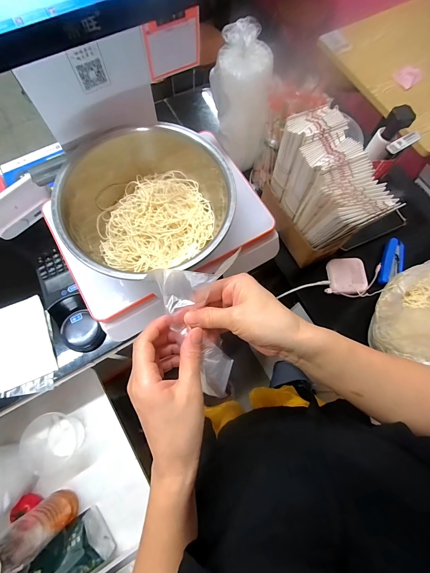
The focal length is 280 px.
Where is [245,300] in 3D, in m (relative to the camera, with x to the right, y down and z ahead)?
(0.031, 0.014, 0.285)

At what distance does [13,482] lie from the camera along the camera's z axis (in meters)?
0.522

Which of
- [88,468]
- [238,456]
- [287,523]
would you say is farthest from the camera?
[88,468]

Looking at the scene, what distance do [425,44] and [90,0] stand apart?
4.057 feet

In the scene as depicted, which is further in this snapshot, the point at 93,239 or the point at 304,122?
the point at 93,239

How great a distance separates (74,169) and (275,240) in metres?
0.359

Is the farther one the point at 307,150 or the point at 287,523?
the point at 307,150

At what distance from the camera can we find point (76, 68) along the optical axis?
42.3 centimetres

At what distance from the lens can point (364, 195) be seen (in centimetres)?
40.8

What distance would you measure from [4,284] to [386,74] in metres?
1.361

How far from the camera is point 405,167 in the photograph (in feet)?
4.101

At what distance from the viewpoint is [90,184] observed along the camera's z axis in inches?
18.04

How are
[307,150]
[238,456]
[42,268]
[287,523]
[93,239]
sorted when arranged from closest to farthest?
[287,523]
[238,456]
[307,150]
[93,239]
[42,268]

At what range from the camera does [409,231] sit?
1.371 meters

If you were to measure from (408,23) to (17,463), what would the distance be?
5.633 feet

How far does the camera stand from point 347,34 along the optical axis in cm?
100.8

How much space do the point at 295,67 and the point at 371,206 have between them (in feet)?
6.160

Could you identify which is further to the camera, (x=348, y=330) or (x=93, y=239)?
(x=348, y=330)

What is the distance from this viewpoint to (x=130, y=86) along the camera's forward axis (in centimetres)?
48.8

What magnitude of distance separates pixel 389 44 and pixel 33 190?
126.9cm

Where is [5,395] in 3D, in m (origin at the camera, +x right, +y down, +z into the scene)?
(-0.362, 0.189, 0.492)

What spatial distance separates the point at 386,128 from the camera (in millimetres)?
544

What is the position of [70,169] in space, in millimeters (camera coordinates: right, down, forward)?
(-212, -173, 418)
